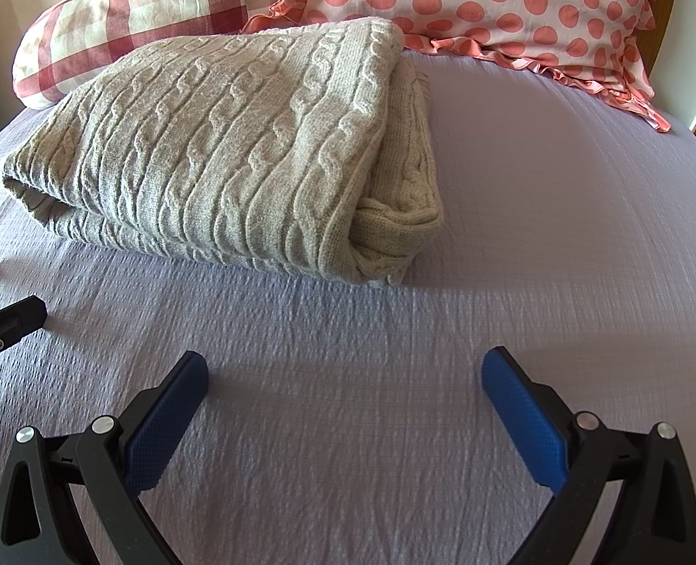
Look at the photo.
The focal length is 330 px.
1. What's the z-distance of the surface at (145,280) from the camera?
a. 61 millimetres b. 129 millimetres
b. 129 millimetres
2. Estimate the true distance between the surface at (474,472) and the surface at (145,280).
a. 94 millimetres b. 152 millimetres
b. 152 millimetres
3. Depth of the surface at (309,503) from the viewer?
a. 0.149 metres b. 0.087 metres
b. 0.087 metres
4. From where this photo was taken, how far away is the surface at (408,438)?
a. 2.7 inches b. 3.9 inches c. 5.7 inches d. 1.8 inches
b. 3.9 inches
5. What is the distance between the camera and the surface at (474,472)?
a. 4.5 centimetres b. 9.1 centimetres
b. 9.1 centimetres
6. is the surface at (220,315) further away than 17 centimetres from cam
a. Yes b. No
b. No
